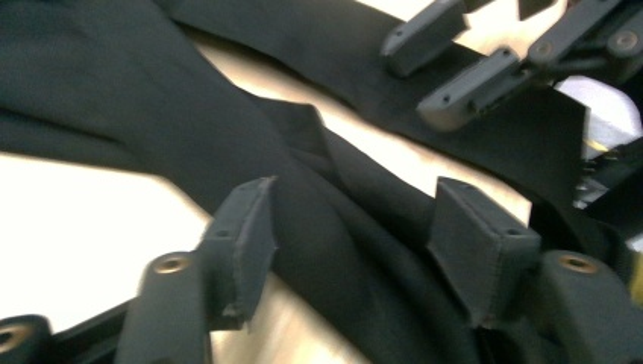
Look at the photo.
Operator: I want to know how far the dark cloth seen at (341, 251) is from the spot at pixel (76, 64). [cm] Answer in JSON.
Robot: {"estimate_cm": 14.5}
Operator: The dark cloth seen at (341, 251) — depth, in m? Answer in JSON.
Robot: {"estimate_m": 0.117}
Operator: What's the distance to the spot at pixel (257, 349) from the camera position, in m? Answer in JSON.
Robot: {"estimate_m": 0.113}
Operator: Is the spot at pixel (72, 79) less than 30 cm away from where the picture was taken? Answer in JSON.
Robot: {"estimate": true}
